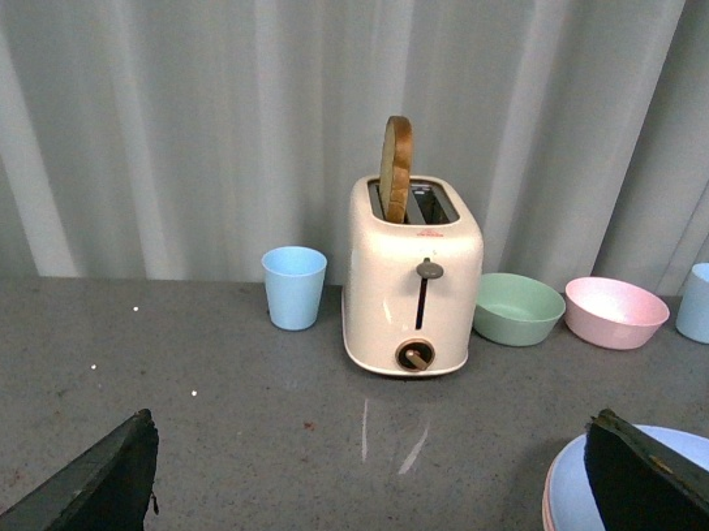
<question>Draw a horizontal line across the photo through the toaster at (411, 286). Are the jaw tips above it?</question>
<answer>No.</answer>
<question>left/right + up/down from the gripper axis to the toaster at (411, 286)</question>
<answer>Right 7.5 cm / down 14.8 cm.</answer>
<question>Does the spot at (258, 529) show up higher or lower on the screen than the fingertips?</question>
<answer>Lower.</answer>
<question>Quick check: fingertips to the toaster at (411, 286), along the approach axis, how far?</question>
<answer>Around 36.2 cm.</answer>
